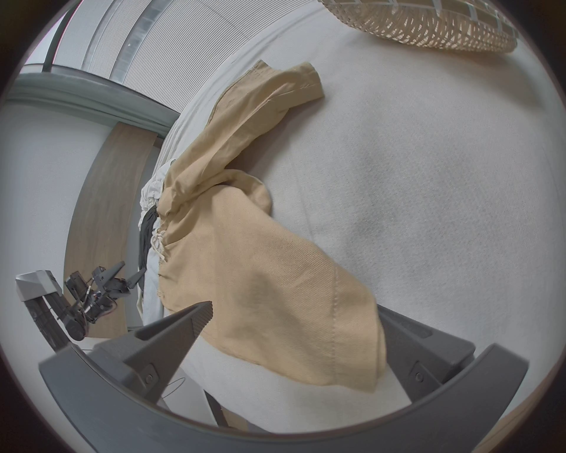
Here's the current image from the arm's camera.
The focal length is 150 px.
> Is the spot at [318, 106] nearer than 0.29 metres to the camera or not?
Yes
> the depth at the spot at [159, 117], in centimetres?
82.3
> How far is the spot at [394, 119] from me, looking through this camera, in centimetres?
7.8
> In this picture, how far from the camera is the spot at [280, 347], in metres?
0.092
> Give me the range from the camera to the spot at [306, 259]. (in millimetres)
83
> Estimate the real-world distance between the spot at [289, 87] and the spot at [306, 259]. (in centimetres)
14.9
